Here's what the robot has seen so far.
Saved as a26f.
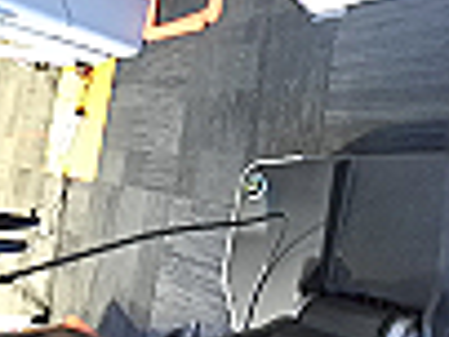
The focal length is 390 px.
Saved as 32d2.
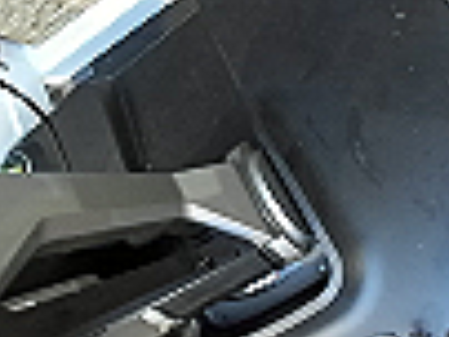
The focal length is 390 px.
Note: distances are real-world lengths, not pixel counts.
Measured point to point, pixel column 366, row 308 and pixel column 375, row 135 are 7 inches apart.
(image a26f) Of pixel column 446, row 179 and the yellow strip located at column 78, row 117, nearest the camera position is pixel column 446, row 179.
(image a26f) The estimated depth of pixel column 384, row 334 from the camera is 19 inches.
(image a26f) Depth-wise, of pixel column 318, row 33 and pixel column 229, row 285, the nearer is pixel column 229, row 285.
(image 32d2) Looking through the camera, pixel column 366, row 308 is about 14 inches away.
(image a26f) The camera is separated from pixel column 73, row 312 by 73 inches.
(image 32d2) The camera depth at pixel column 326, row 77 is 16 inches.
